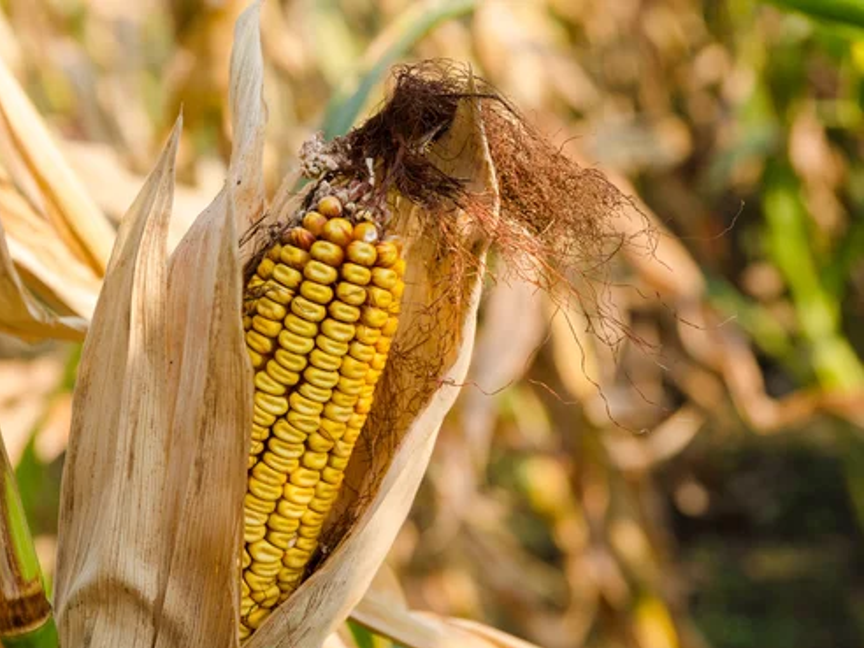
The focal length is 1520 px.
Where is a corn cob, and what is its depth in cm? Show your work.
Location: (309, 387)
Edge pixels: (246, 636), (341, 204)
Apparent size = sqrt((341 - 246)^2 + (636 - 204)^2) = 442 px
True size ≈ 12.2 cm
Distance from the camera = focal length * true size / apparent size = 1520 * 12.2 / 442 = 42.0 cm
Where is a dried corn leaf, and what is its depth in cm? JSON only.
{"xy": [390, 432], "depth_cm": 45.3}
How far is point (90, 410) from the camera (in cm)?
43.2
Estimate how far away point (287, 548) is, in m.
0.442
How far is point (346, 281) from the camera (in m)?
0.411
